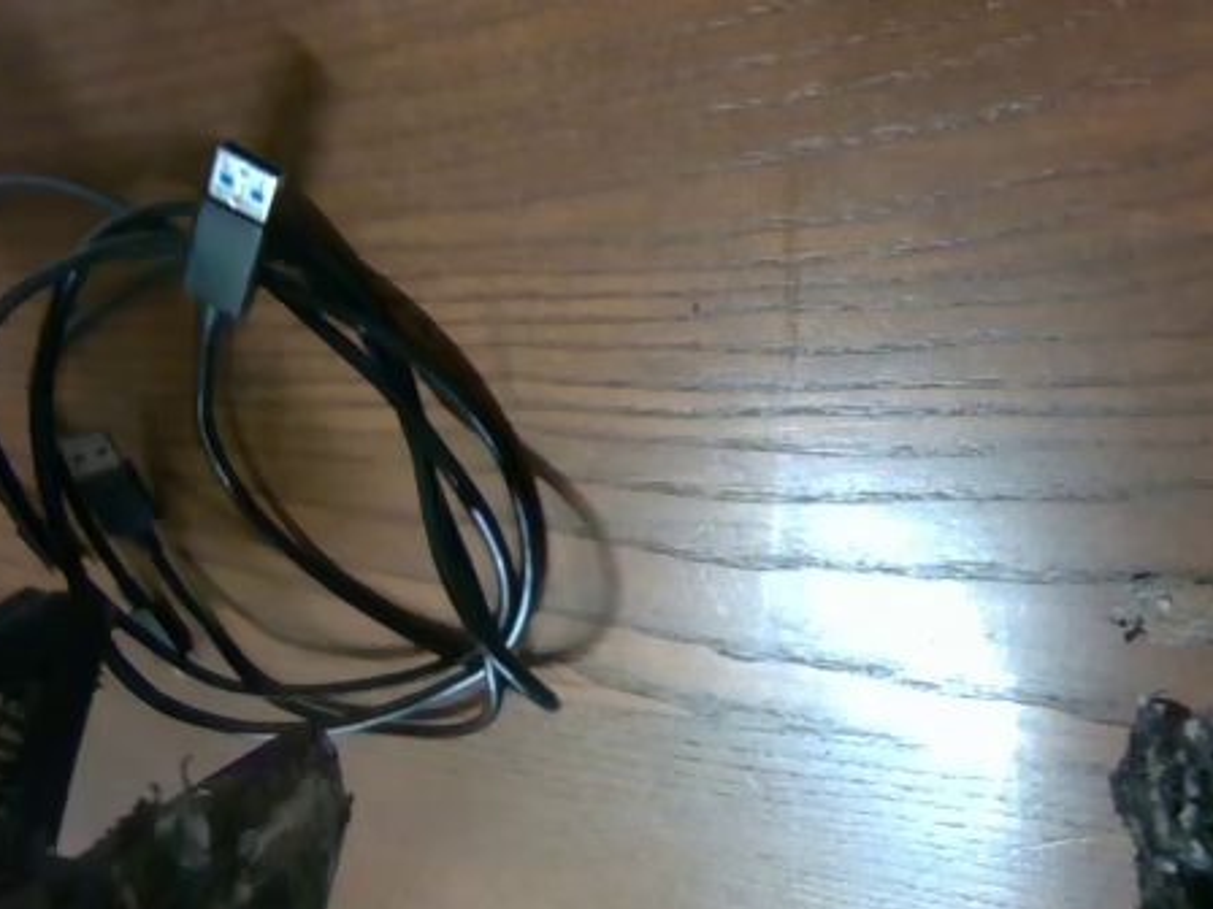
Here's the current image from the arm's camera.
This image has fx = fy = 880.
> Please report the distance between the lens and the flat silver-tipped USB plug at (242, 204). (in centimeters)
18.1 cm
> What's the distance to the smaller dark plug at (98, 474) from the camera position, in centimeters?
26.6 cm
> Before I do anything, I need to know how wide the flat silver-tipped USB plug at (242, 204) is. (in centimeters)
1.5 cm
